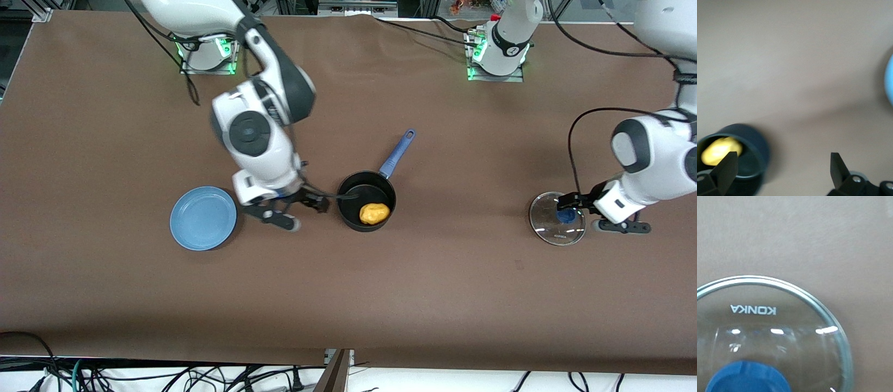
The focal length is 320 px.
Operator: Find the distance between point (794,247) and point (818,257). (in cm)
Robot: 2
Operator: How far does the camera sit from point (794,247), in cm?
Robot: 26
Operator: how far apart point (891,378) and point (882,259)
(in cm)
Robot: 11
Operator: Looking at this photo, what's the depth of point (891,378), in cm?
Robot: 28
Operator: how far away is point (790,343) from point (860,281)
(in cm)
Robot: 8
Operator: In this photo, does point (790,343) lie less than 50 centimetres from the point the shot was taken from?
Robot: yes
